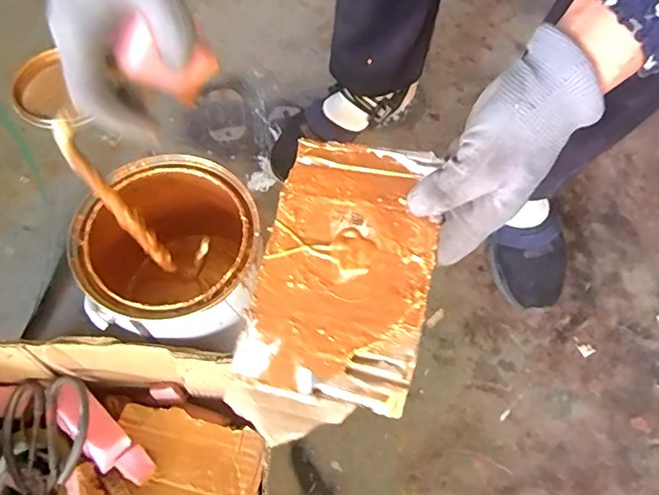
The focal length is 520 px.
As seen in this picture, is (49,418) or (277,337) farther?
(49,418)

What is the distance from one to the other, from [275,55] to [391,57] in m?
0.332

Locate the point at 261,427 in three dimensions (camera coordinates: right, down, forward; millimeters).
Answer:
(-39, 104, 300)

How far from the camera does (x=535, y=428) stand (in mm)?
615

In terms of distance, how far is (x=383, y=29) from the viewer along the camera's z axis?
62.4 cm

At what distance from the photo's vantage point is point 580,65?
0.880 ft

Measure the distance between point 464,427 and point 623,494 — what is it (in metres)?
0.189

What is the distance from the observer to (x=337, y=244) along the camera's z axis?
335 millimetres

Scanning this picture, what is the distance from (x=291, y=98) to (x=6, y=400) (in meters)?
0.554

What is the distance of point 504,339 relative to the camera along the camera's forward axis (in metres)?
0.663

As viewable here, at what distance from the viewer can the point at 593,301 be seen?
0.694 meters

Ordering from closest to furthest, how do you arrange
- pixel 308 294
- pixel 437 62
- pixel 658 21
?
pixel 658 21 < pixel 308 294 < pixel 437 62

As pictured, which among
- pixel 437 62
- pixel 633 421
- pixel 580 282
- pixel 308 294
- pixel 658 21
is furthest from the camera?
pixel 437 62

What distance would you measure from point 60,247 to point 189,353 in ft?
1.095

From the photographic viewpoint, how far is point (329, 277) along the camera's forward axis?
329mm

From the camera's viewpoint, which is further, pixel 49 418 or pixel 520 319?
pixel 520 319

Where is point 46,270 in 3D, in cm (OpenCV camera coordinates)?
(-36.6, 3.0, 67.1)

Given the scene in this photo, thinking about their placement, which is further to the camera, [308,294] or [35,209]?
[35,209]

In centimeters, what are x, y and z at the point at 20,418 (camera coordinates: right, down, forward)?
(-32.0, 17.7, 53.7)

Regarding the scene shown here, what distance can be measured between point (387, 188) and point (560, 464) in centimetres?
44.2

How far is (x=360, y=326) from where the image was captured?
0.314 metres

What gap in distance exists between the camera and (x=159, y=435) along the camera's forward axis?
533 millimetres

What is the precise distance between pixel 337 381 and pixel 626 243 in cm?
60.9
